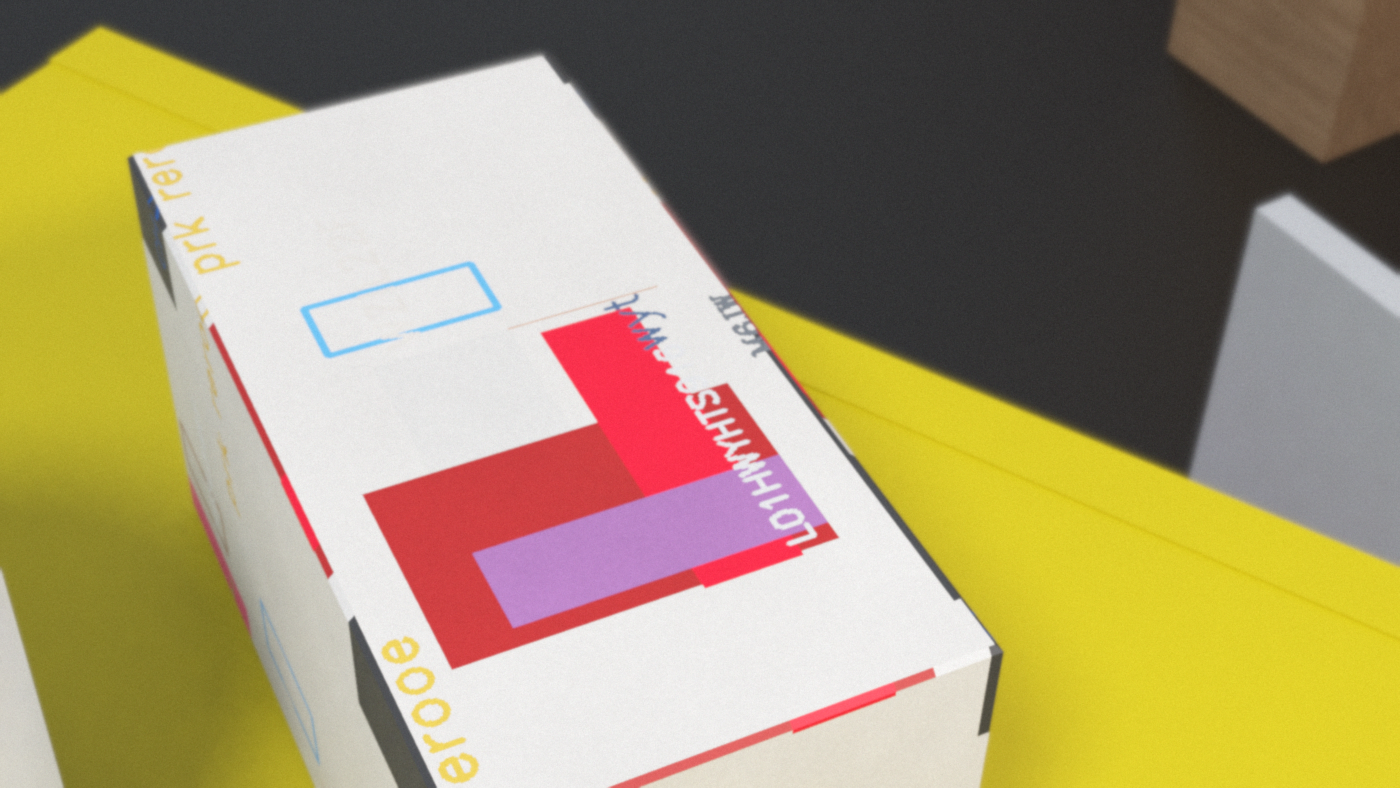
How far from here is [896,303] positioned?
2388mm

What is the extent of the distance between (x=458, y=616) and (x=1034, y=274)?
2.240 m

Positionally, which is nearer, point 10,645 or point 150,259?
point 10,645

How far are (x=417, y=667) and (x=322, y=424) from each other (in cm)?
4.0

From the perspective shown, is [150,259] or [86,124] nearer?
[150,259]

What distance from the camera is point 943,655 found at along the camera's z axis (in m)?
0.232

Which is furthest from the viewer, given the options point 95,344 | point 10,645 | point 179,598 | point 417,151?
point 95,344

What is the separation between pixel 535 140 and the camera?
300 millimetres

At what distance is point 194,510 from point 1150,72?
2.522 metres

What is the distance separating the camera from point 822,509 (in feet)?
0.814

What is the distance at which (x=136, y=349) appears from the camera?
37.0cm

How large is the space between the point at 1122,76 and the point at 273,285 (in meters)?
2.556

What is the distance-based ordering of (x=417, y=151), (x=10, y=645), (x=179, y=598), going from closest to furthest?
(x=10, y=645), (x=417, y=151), (x=179, y=598)

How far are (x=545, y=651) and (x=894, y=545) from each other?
42 mm

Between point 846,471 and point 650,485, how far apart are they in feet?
0.076

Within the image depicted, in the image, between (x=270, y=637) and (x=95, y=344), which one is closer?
(x=270, y=637)

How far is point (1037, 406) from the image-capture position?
226.8cm

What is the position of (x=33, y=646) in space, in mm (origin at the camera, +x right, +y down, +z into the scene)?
(-99, 38, 320)

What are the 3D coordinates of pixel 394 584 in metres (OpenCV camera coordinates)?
(-0.034, 0.021, 0.238)

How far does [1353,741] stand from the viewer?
313 millimetres

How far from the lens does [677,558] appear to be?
0.242 meters

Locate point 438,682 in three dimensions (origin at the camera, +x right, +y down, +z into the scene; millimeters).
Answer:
(-28, 31, 228)

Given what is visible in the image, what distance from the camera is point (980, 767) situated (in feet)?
0.811
